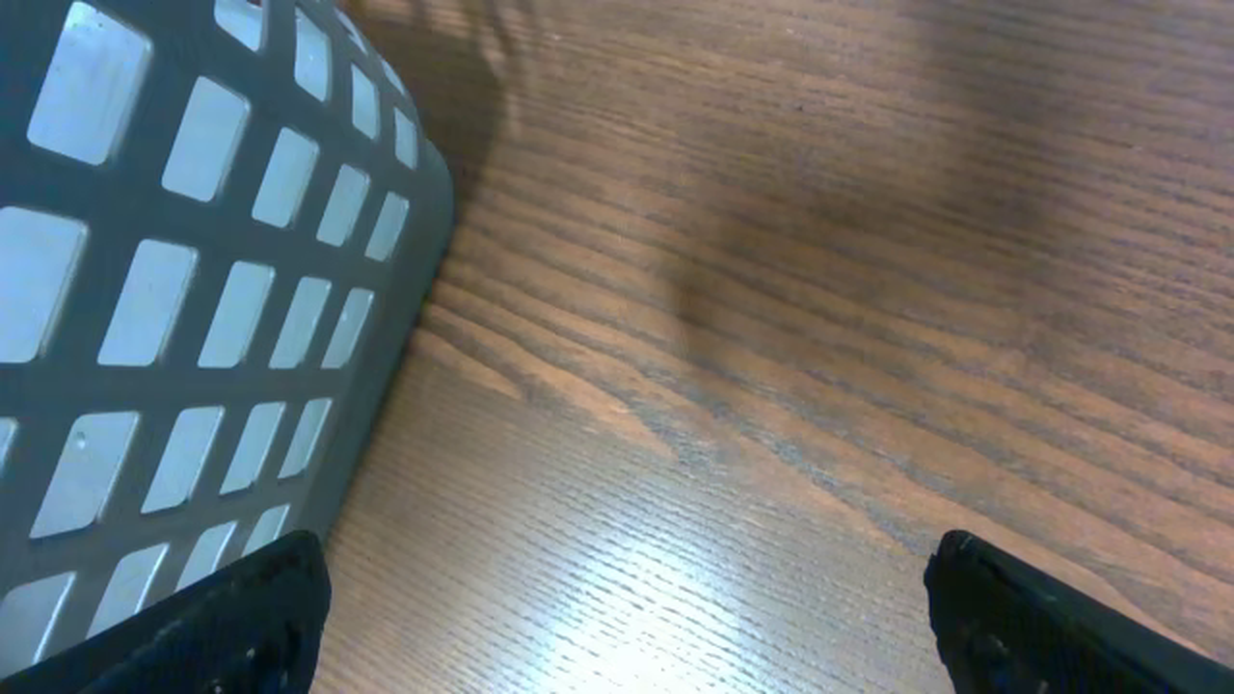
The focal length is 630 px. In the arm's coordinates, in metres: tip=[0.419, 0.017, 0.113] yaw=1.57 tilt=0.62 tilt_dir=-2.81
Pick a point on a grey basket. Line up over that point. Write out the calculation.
Grey basket: pixel (224, 180)
Going straight down, the gripper lands at: (696, 492)
Error right in the picture: about -0.079 m
Error up in the picture: about 0.069 m
Picture right, in the arm's axes = (cos(yaw), sin(yaw)) = (cos(1.57), sin(1.57)) = (0.001, 1.000)
Picture up, in the arm's axes = (-sin(yaw), cos(yaw)) = (-1.000, 0.001)
Move = error right * picture right + error up * picture up = -0.079 * (0.001, 1.000) + 0.069 * (-1.000, 0.001) = (-0.069, -0.079) m
New position = tip + move = (0.419, 0.017) + (-0.069, -0.079) = (0.350, -0.062) m
Distance to move = sqrt((-0.069)^2 + (-0.079)^2) = 0.105 m
Lined up to begin with (within 0.02 m)? 0.105 >= 0.02, so no
